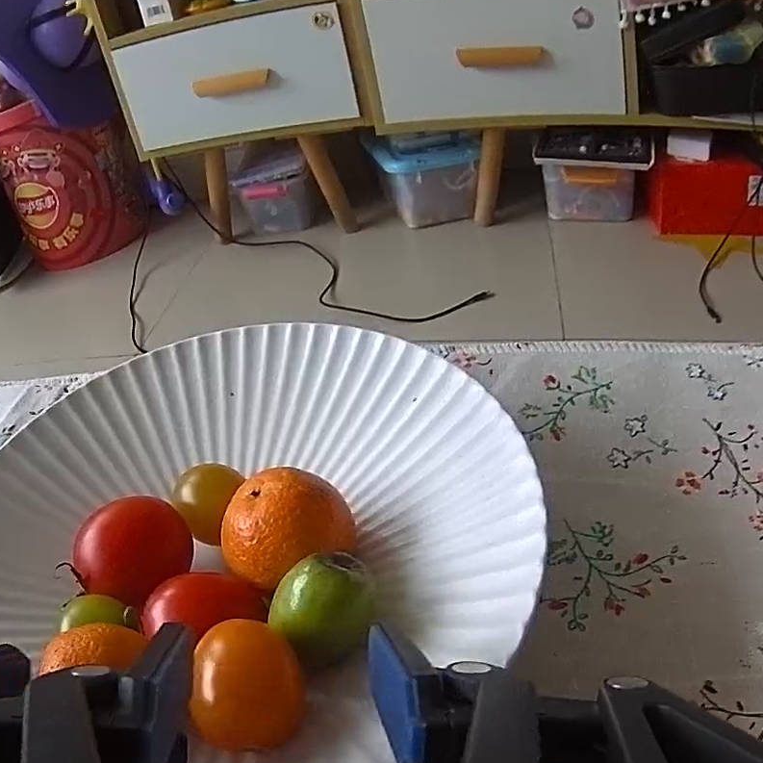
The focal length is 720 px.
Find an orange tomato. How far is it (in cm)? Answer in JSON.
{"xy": [245, 693], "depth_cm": 16.6}
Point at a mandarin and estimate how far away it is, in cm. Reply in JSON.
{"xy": [283, 515], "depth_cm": 20.5}
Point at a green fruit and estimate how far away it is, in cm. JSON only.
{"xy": [325, 601], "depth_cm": 18.1}
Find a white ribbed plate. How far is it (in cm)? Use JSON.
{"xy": [432, 467], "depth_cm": 22.4}
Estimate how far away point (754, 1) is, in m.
0.636
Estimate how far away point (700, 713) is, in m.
0.076
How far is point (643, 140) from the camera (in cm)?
86.3
